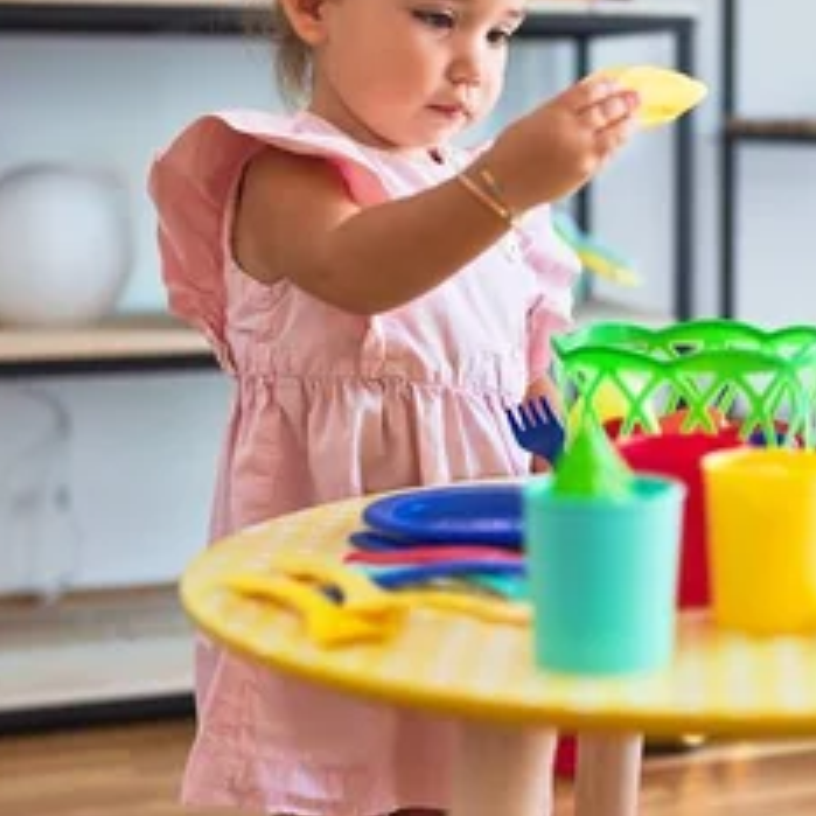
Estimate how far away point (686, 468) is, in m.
1.014
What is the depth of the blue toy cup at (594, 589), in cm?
81.9
